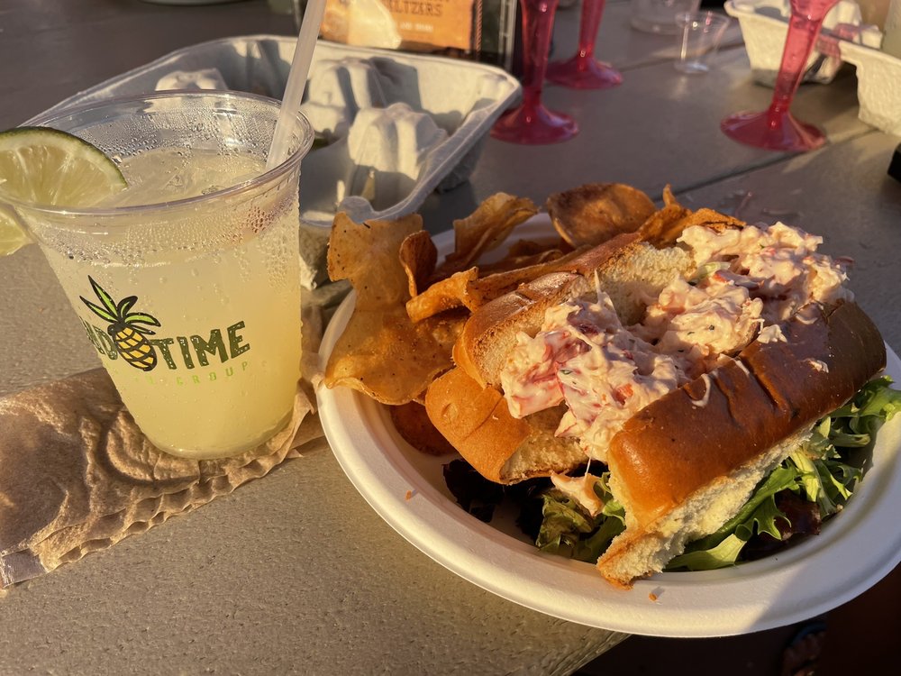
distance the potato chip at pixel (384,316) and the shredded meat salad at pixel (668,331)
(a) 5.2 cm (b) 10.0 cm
(b) 10.0 cm
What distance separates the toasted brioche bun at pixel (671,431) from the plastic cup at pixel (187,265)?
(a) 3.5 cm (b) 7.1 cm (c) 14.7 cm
(c) 14.7 cm
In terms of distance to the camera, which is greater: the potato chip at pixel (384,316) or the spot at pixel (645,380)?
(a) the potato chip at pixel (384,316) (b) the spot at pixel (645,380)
(a) the potato chip at pixel (384,316)
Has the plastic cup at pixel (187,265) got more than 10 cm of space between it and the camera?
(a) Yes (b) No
(a) Yes
